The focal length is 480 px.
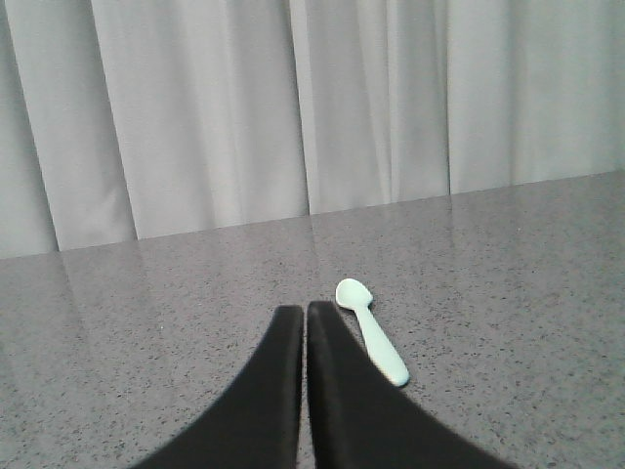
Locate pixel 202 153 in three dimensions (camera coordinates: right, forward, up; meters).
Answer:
(-0.155, 0.751, 0.093)

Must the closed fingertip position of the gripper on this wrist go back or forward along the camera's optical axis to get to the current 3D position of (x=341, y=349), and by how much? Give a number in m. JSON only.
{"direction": "back", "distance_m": 0.027}

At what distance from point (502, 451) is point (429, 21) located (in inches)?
24.44

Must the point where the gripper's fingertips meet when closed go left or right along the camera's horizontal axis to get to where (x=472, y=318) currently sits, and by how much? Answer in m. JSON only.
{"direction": "right", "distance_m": 0.139}

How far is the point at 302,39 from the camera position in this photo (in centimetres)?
69.1

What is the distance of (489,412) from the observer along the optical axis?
29.2 centimetres

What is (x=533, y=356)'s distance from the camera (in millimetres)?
340

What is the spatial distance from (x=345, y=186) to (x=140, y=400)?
488 millimetres

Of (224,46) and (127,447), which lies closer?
(127,447)

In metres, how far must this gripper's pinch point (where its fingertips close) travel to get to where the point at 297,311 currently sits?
0.008

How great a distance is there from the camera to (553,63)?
756 mm

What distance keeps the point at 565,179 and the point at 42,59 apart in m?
0.798

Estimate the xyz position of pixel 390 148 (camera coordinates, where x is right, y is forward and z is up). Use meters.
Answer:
(0.137, 0.755, 0.103)

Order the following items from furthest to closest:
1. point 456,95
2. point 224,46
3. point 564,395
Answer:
point 456,95 → point 224,46 → point 564,395

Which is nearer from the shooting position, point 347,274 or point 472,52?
point 347,274

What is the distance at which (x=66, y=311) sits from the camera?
20.52 inches

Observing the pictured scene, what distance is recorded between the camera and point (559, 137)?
2.557 feet

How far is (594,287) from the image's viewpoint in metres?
0.423

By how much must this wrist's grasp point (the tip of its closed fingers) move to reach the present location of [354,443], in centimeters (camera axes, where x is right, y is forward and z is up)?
(0.7, -5.6, 0.0)

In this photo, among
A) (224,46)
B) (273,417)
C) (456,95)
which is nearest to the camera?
(273,417)

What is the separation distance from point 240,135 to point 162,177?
0.448 ft

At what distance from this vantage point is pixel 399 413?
73 mm

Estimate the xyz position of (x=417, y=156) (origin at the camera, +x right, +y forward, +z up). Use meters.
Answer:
(0.181, 0.760, 0.089)

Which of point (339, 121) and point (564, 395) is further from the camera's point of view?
point (339, 121)

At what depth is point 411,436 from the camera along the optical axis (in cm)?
6.6

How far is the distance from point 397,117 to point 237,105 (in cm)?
24.1

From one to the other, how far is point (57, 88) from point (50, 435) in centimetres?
52.0
